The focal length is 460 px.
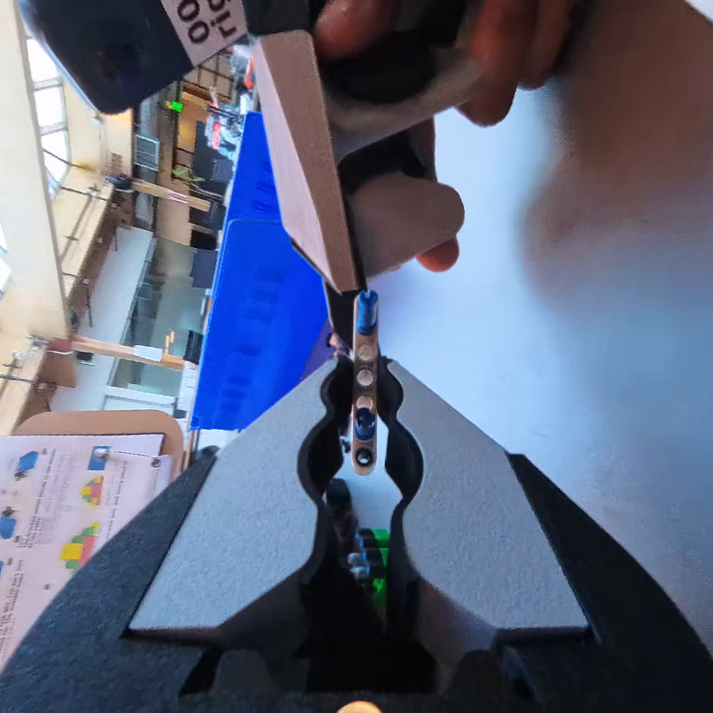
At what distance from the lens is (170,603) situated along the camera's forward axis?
0.063 meters

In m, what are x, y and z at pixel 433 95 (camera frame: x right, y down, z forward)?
(0.020, -0.066, 0.128)

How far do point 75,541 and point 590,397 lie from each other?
22.77 inches

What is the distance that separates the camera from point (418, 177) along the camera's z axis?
0.612ft

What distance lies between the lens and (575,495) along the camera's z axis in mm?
129

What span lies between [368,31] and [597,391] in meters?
0.114

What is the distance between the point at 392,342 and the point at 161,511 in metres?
0.217

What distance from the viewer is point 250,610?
0.062 meters

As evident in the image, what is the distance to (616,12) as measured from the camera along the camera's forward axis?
0.550 ft

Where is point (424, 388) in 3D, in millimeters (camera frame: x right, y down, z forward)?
(18, 10, 119)

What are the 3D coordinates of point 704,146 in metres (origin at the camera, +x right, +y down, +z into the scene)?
(0.088, -0.052, 0.122)

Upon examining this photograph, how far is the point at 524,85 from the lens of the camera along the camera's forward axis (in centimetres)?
19.1

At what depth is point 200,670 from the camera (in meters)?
0.055

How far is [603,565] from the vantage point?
0.224 ft

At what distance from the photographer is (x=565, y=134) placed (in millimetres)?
177
